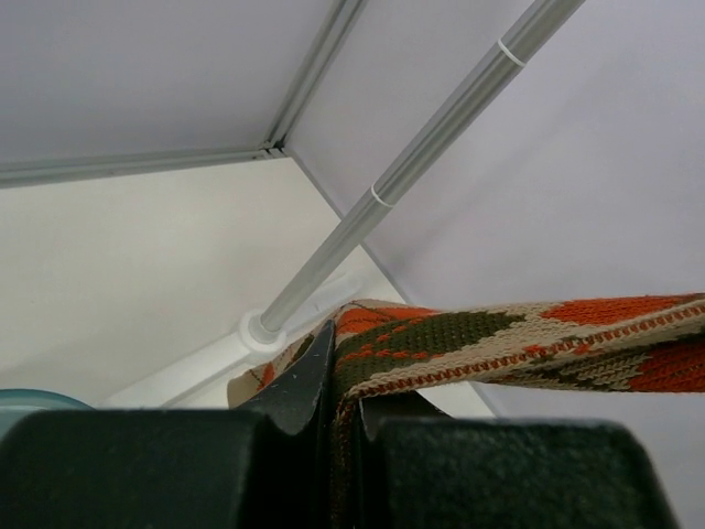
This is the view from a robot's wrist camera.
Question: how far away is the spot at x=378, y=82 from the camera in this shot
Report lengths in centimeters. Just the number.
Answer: 64.4

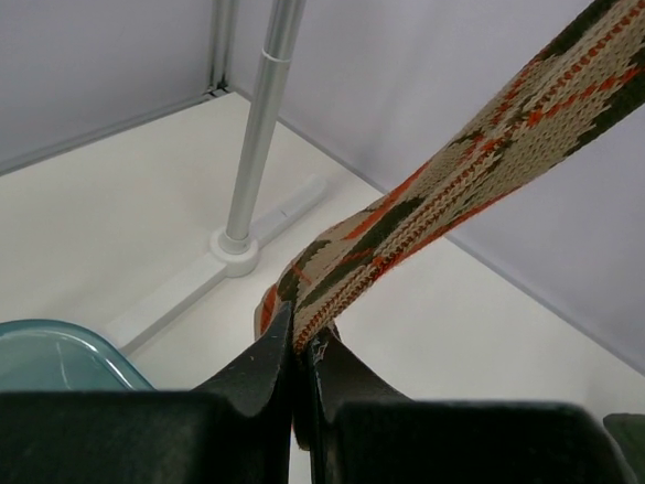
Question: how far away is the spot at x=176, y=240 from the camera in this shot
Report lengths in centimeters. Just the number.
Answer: 50.3

